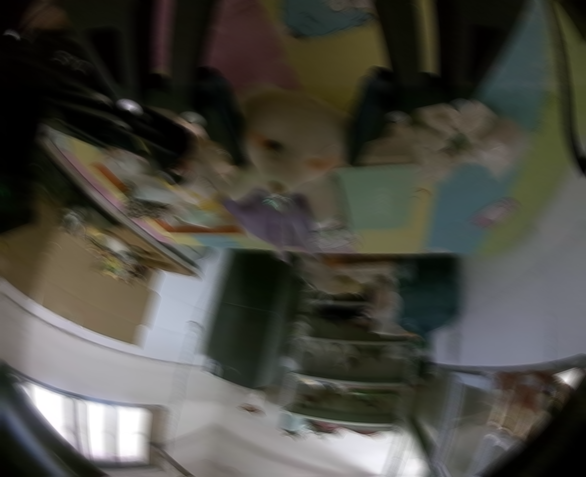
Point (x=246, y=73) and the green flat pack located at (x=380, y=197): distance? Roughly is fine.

0.16 m

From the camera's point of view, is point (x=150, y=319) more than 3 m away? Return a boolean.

false

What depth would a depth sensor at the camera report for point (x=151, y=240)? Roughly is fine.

0.95 m

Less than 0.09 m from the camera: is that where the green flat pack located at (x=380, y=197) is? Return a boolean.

false

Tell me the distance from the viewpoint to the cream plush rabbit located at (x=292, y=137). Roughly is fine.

0.09 m

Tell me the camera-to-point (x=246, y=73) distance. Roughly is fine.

0.16 m

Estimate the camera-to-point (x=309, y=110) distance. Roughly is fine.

0.09 m

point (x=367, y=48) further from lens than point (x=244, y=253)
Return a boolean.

false

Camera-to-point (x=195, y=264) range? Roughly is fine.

1.27 m

